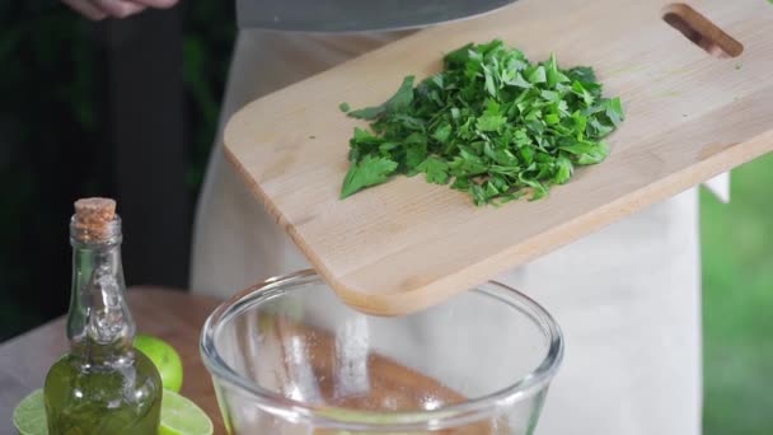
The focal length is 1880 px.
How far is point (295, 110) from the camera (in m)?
1.27
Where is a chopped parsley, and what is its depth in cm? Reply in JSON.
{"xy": [486, 126], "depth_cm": 117.4}
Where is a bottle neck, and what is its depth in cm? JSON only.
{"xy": [98, 299], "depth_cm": 104.9}
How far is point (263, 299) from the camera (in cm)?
112.1
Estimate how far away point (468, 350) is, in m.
1.11
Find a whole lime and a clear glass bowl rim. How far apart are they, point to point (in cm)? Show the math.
Whole lime: pixel (163, 360), depth: about 117.4 cm
Clear glass bowl rim: pixel (378, 417), depth: about 98.2 cm
Gap in the image plane: about 13.6 cm
Depth gap = 117.4 - 98.2 = 19.2 cm
Straight-line distance = sqrt(gap in the image plane^2 + depth gap^2) = sqrt(13.6^2 + 19.2^2) = 23.5 cm
